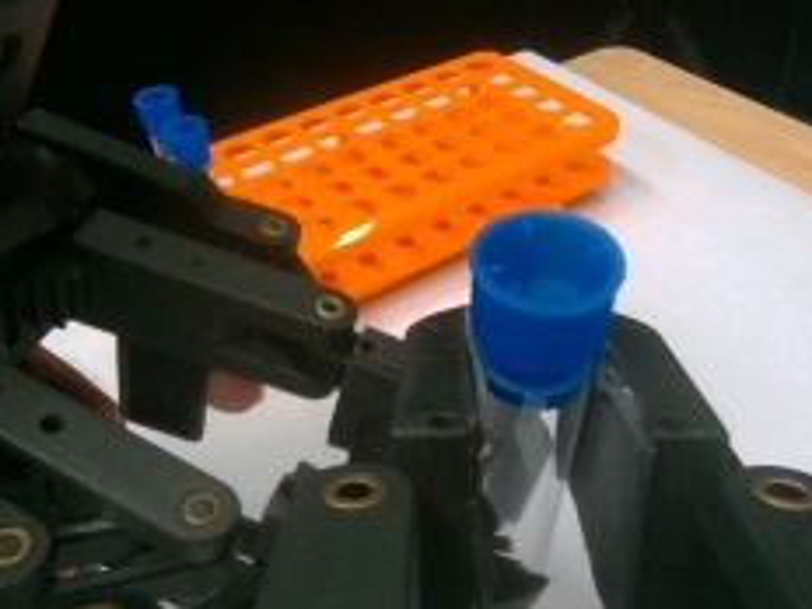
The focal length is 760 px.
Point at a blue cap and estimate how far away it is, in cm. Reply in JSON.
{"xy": [547, 257], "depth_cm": 7.2}
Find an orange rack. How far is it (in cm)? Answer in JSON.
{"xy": [463, 145], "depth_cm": 39.2}
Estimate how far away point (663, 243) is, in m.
0.40
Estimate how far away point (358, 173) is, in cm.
37.7
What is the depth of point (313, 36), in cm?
106.3
